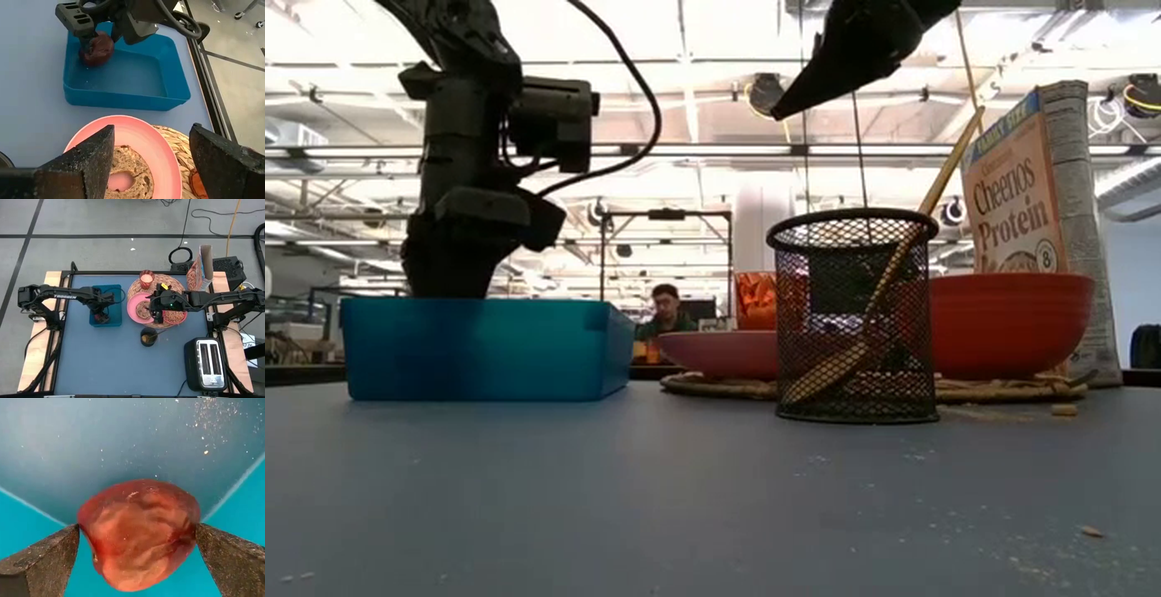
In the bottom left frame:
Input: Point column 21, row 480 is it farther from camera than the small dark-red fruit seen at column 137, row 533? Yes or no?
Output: Yes.
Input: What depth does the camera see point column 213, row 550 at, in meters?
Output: 0.090m.
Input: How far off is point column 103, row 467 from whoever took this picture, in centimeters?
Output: 13.2cm.
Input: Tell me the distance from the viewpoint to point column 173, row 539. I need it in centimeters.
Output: 9.8cm.
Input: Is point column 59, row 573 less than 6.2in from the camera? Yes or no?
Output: Yes.
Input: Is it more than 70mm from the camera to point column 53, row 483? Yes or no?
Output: Yes.
